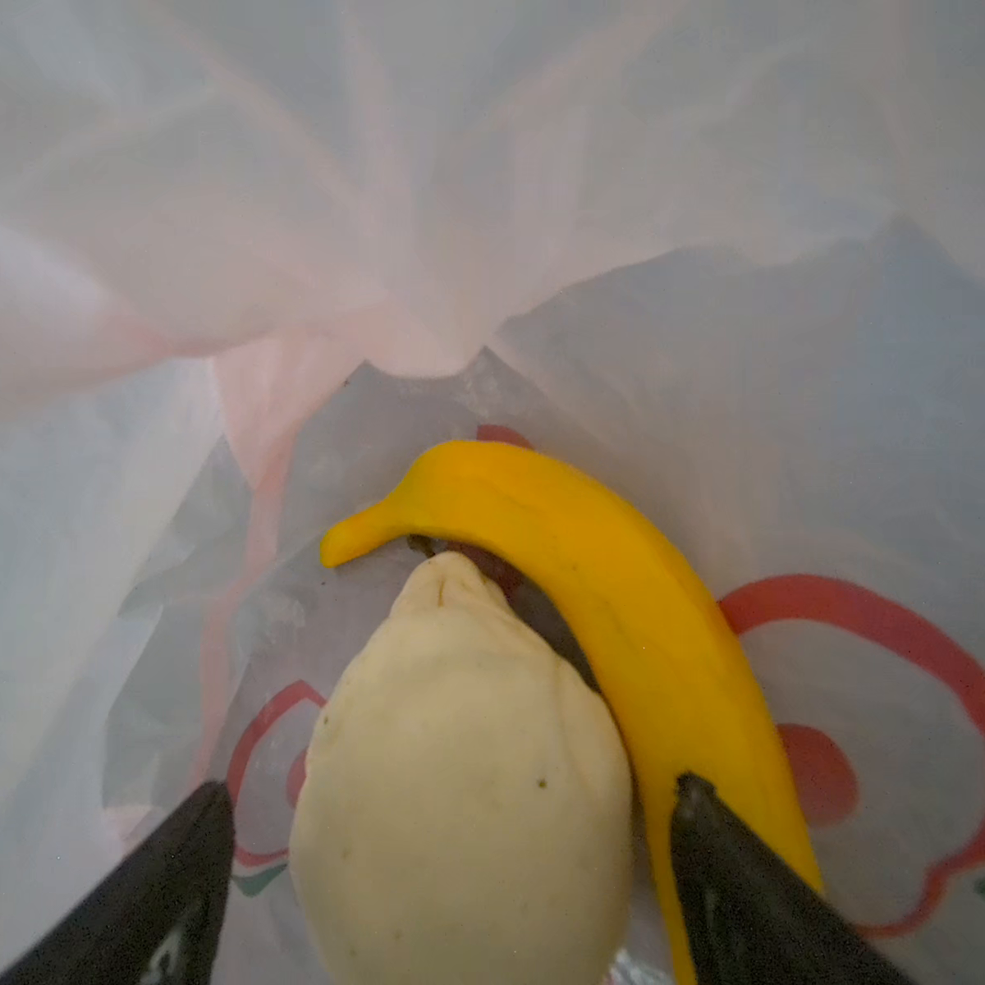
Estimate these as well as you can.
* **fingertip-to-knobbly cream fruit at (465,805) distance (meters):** 0.003
